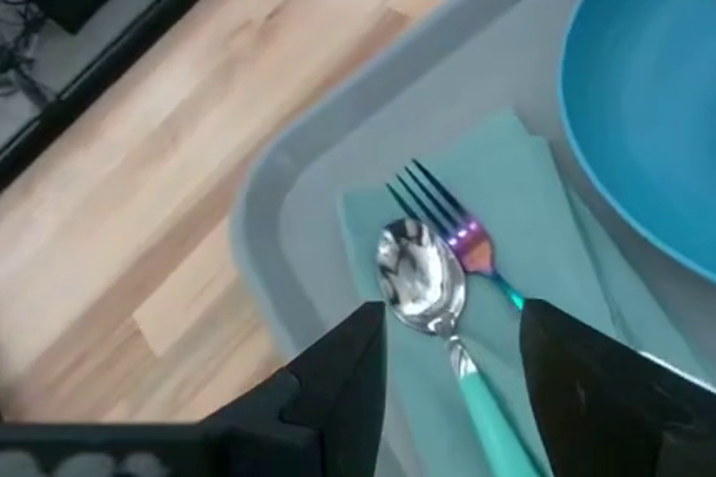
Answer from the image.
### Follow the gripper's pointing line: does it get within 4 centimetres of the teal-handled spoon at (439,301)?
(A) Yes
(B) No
B

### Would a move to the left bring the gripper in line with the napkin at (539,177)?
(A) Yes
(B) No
B

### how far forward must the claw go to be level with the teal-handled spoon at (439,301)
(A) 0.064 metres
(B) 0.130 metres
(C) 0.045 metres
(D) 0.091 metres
B

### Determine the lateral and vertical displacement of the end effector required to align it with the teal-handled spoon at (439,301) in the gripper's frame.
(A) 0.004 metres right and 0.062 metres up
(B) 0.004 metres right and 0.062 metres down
B

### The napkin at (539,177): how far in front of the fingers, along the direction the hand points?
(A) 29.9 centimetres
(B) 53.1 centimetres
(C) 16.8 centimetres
C

